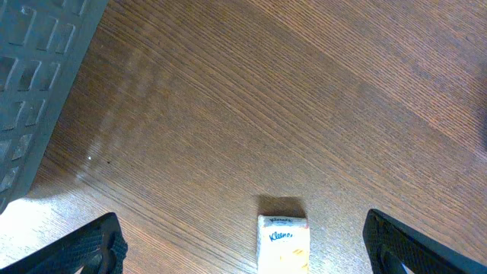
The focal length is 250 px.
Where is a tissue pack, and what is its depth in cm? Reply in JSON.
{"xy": [283, 243], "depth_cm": 26.0}
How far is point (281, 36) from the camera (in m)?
0.26
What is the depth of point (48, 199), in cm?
29.2
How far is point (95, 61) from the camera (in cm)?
26.7
